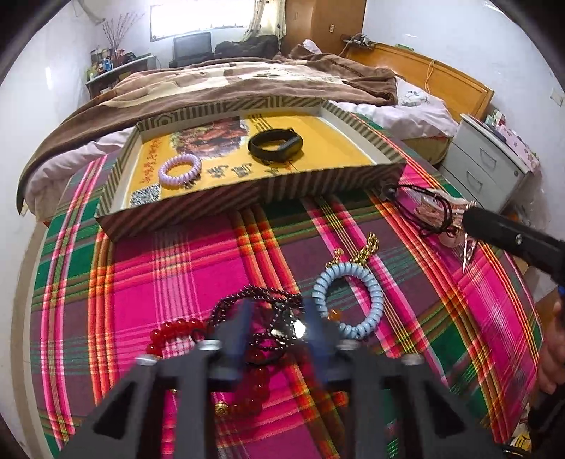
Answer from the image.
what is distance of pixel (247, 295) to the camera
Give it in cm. 13.2cm.
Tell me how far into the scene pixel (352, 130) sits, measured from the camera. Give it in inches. 11.2in.
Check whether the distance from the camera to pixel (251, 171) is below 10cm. No.
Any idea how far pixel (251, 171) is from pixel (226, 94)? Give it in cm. 53.8cm.
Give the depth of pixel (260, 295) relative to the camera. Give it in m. 0.134m.
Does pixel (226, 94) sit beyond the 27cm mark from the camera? Yes.
